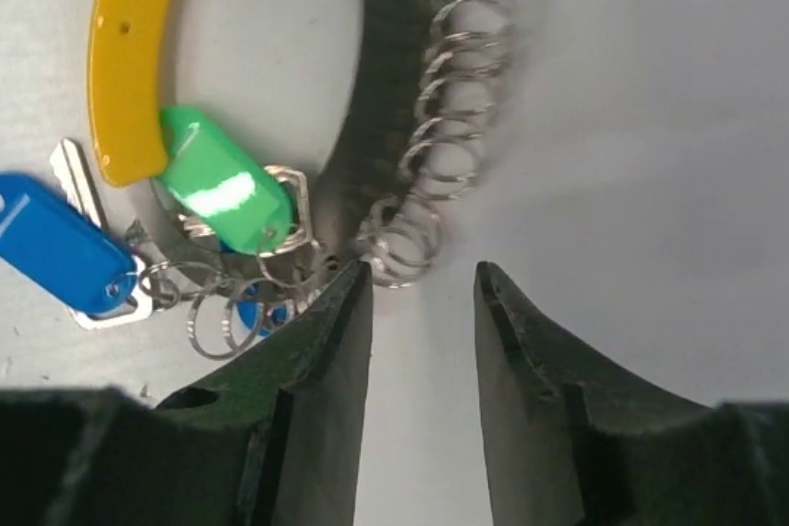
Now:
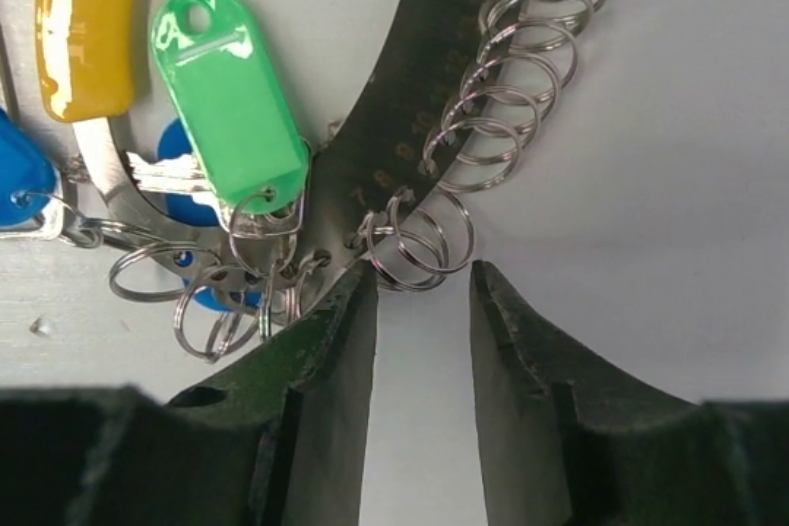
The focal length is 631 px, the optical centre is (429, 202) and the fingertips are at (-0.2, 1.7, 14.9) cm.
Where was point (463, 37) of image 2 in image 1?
[412, 66]
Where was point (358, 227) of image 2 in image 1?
[357, 232]
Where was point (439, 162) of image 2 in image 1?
[412, 170]
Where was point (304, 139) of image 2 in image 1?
[298, 173]
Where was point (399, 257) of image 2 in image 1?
[388, 257]
